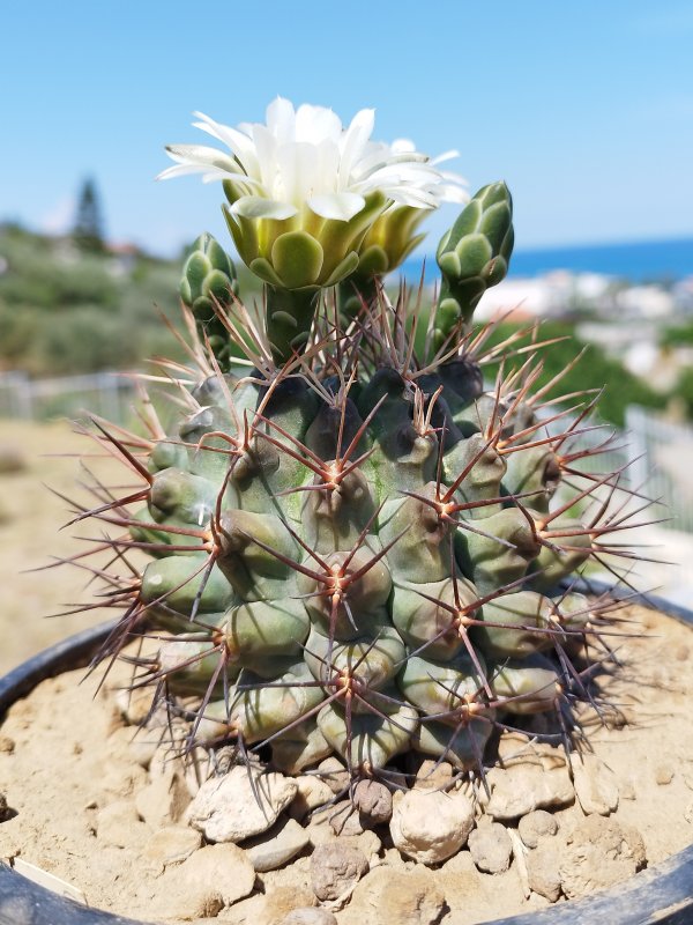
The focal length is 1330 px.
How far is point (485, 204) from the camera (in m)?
0.250
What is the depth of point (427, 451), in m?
0.237
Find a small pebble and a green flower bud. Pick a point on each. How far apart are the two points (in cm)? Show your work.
Small pebble: pixel (239, 804), depth: about 24.1 cm
Green flower bud: pixel (474, 257), depth: about 25.3 cm
Difference in the image plane: about 11.0 cm
Depth difference = 25.3 - 24.1 = 1.2 cm
Distance = sqrt(difference in the image plane^2 + depth difference^2) = sqrt(11.0^2 + 1.2^2) = 11.1 cm
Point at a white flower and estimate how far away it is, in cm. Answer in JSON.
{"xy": [312, 167], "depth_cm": 22.6}
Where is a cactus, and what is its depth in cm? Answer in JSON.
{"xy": [362, 526], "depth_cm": 23.4}
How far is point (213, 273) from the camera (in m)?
0.265
